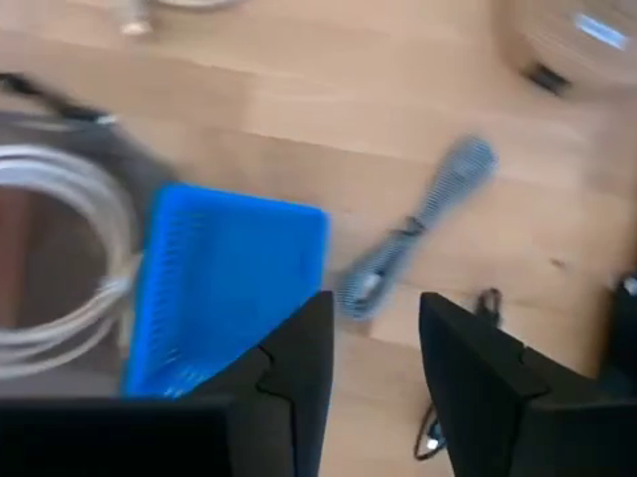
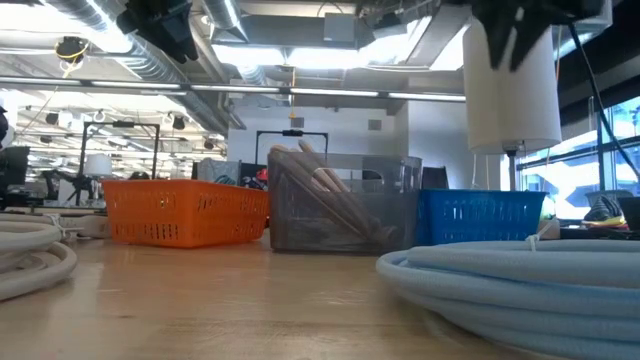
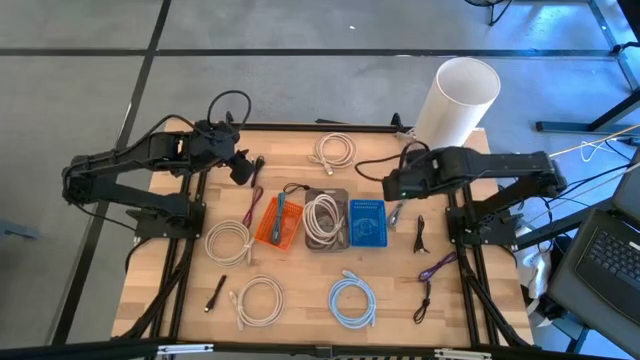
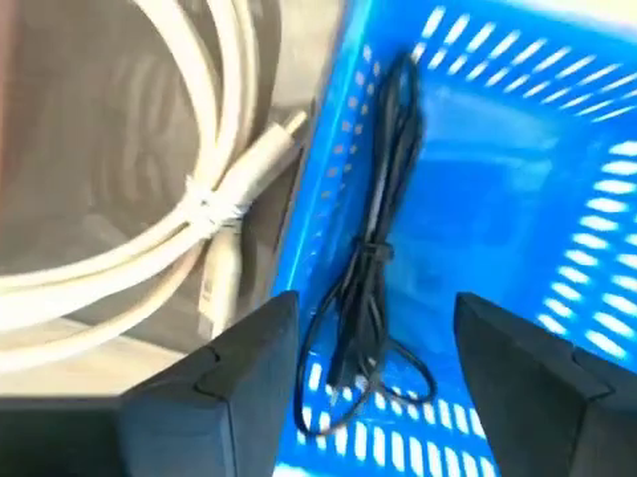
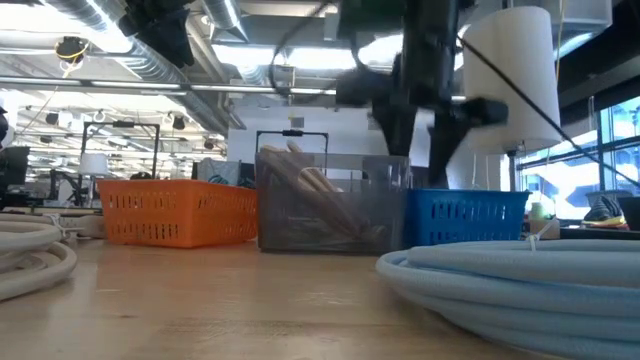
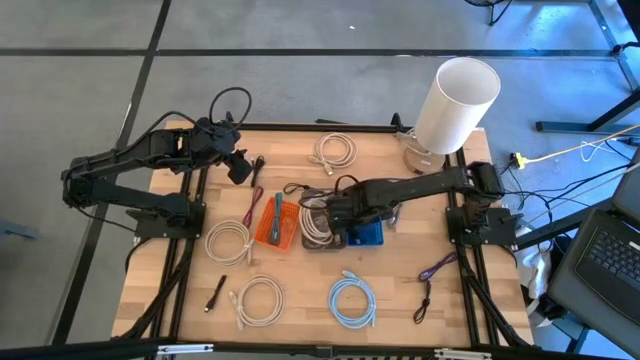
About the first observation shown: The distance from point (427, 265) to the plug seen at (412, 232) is 1 inch.
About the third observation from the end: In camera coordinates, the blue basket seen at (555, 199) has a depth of 7 inches.
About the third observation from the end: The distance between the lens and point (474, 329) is 4 inches.
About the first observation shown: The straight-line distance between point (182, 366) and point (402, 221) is 8 inches.
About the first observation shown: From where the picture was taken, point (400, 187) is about 13 inches away.
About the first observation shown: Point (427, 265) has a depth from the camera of 13 inches.
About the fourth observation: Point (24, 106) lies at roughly 7 inches from the camera.
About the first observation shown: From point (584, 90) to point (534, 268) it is 5 inches.
